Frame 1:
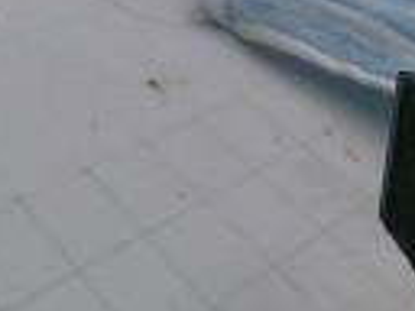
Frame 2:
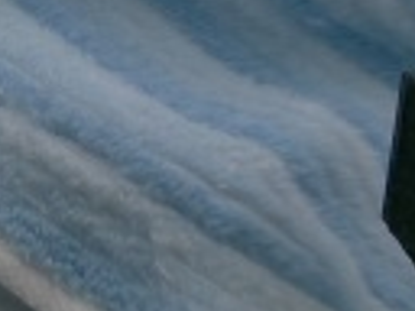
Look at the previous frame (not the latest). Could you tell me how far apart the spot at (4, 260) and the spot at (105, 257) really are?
Approx. 2.3 centimetres.
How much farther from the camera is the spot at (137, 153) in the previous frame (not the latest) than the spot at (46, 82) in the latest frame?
7.9 centimetres.
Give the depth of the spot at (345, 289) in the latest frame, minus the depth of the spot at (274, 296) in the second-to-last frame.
-6.1 centimetres.
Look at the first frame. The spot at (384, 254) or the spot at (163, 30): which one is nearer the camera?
The spot at (384, 254).
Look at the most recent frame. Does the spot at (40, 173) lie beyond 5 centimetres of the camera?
Yes.
